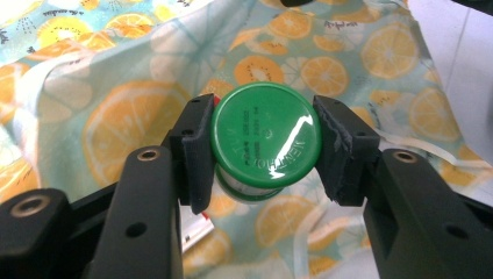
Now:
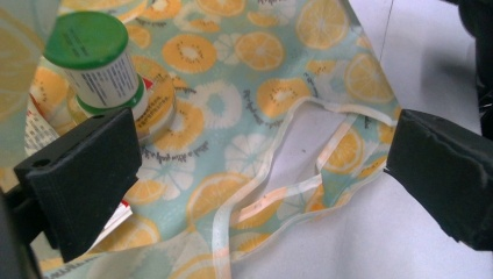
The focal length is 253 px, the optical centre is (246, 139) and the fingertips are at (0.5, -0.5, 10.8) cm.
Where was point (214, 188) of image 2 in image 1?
[280, 209]
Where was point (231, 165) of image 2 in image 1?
[295, 189]
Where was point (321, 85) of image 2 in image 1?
[384, 116]
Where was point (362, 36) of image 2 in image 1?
[431, 70]
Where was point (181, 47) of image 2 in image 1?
[252, 68]
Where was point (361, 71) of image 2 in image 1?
[427, 106]
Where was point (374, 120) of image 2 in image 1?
[436, 157]
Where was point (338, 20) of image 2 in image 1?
[408, 52]
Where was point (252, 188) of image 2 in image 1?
[319, 215]
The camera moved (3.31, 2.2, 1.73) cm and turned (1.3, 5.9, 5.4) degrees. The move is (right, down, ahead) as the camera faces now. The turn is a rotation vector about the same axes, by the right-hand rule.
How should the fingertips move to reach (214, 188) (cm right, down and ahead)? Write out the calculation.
Match in image 1: (280, 209)
Lens distortion: small
Corrected for the turn = (280, 209) rotated by (-1.3, -5.9, -5.4) degrees = (261, 212)
Shift in x = 261 - 214 = 47 px
Pixels from centre = 261 - 246 = 15 px
Depth = (focal length × move right - pixels from centre × move ahead) / shift = (253 × 3.31 - 15 × 1.73) / 47 = (837.43 - 25.95) / 47 = 811.48 / 47 = 17.3 cm
Right of the camera = (x - centre x) × depth / focal length = (214 - 246) × 17.3 / 253 = -2.2 cm
Down from the camera = (y - centre y) × depth / focal length = (188 - 139) × 17.3 / 253 = 3.4 cm
Offset = (right, down, depth) - fingertips = (-2.2, 3.4, 17.3) - (0.5, -0.5, 10.8) = (-2.7, 3.9, 6.5) cm
Between the fingers? no
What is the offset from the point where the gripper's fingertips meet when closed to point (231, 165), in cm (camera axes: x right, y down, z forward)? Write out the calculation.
Match in image 1: (295, 189)
Lens distortion: small
Corrected for the turn = (295, 189) rotated by (-1.3, -5.9, -5.4) degrees = (273, 191)
Shift in x = 273 - 231 = 42 px
Pixels from centre = 273 - 246 = 27 px
Depth = (focal length × move right - pixels from centre × move ahead) / shift = (253 × 3.31 - 27 × 1.73) / 42 = (837.43 - 46.71) / 42 = 790.72 / 42 = 18.8 cm
Right of the camera = (x - centre x) × depth / focal length = (231 - 246) × 18.8 / 253 = -1.1 cm
Down from the camera = (y - centre y) × depth / focal length = (165 - 139) × 18.8 / 253 = 1.9 cm
Offset = (right, down, depth) - fingertips = (-1.1, 1.9, 18.8) - (0.5, -0.5, 10.8) = (-1.6, 2.4, 8.0) cm
Between the fingers? no
